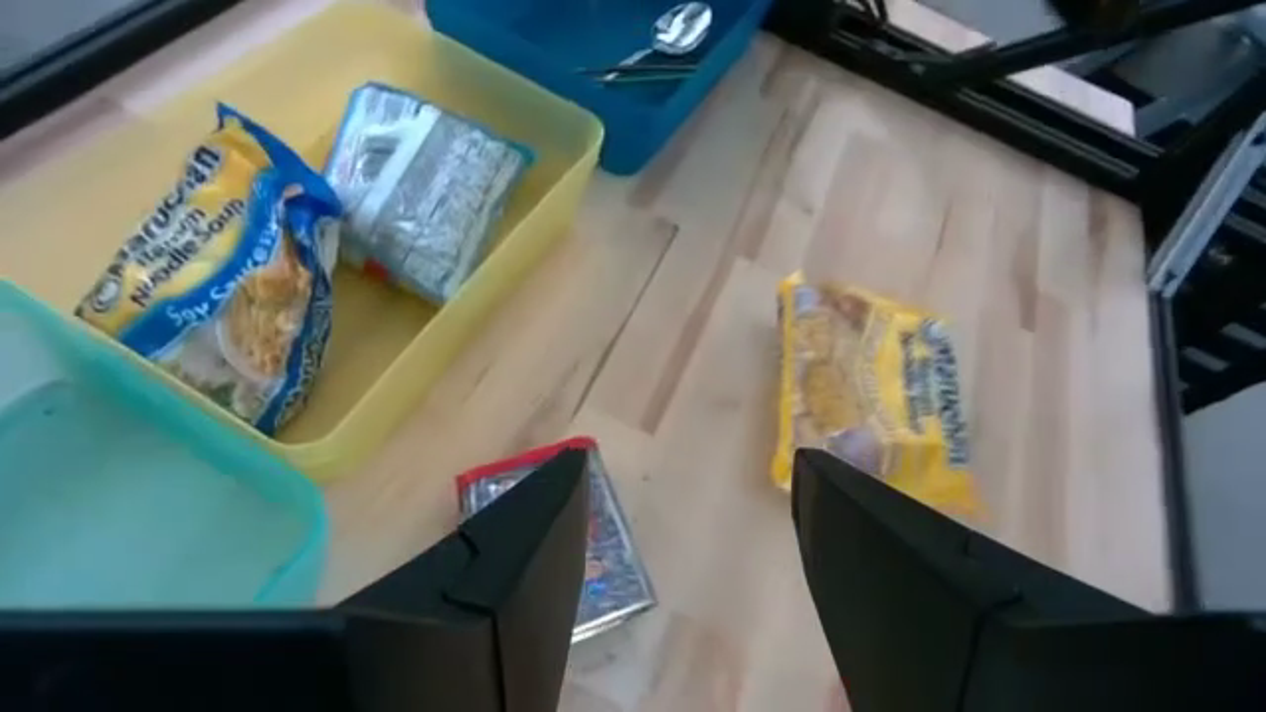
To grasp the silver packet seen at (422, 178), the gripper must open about 10 cm.
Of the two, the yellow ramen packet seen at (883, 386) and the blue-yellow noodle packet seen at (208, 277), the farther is the yellow ramen packet.
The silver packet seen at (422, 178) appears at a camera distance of 34 cm.
